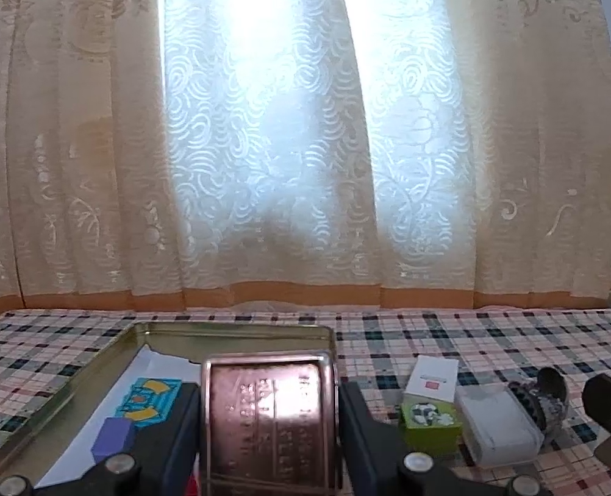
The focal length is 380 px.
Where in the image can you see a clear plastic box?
(499,427)

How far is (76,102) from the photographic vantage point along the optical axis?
1.443 feet

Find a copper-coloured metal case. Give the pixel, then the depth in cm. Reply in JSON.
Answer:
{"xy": [269, 460], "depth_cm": 9.3}

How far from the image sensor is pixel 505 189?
0.48 meters

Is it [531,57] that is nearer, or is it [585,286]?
[531,57]

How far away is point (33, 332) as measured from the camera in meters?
0.42

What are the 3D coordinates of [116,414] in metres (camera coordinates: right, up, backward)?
(-0.129, -0.111, -0.212)

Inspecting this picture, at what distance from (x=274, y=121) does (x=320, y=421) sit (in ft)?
1.47

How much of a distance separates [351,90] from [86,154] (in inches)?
14.83

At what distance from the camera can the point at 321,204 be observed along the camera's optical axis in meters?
0.49

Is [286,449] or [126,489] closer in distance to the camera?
[126,489]

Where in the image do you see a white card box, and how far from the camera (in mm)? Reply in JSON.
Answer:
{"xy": [432, 378], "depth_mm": 288}

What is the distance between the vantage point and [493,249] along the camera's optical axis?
0.51m

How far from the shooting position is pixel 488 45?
441 mm

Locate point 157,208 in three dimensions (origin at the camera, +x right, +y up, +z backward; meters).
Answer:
(-0.201, 0.058, -0.480)

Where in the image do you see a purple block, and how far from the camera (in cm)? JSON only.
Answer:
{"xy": [115, 437], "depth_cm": 17.7}

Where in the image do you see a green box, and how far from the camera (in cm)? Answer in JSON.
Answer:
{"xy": [429, 421], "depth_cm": 22.2}

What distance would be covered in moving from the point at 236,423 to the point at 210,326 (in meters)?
0.27

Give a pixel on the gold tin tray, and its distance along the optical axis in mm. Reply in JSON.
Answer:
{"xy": [48, 418], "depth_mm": 190}

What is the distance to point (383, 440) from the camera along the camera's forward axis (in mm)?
83

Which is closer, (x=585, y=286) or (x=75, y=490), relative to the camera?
(x=75, y=490)

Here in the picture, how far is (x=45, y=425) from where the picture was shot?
0.18m

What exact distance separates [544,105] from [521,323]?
1.056 feet
